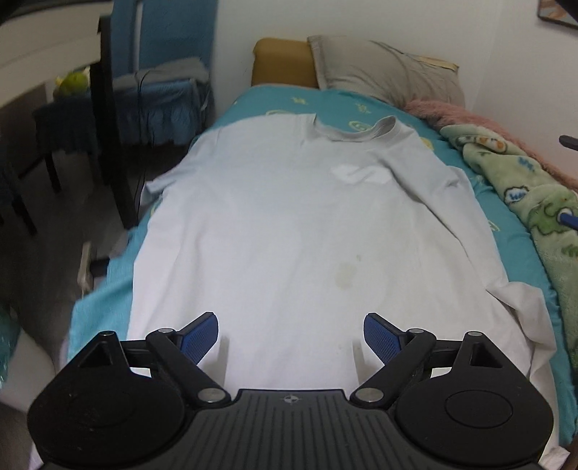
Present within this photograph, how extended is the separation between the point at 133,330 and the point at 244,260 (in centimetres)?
11.3

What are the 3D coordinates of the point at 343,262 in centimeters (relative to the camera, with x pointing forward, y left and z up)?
(24.7, -4.8, -0.9)

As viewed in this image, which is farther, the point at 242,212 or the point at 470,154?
the point at 470,154

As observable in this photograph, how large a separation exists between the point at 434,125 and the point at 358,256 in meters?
0.836

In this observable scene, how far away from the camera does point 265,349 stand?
183 millimetres

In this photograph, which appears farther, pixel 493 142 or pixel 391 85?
pixel 391 85

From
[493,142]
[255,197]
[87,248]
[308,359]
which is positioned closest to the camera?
[308,359]

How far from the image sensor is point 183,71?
778mm

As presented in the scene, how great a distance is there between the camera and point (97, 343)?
76 millimetres

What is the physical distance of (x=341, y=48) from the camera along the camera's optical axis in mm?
785

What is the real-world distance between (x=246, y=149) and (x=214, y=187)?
12.7 cm

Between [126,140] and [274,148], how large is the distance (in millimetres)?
718

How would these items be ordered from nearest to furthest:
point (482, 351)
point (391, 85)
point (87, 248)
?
point (482, 351), point (87, 248), point (391, 85)

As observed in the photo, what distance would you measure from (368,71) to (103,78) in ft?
2.821

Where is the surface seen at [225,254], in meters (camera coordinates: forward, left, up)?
(0.239, 0.060, -0.002)

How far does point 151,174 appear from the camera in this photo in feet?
3.262

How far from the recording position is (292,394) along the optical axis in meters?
0.061

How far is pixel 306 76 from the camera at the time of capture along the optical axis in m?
0.875

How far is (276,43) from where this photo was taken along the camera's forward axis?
2.770ft

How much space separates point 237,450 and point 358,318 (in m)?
0.183

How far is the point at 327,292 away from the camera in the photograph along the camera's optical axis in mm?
223

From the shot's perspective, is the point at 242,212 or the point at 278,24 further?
the point at 278,24

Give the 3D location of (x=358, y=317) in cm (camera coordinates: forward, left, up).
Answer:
(21.3, -5.5, -5.4)
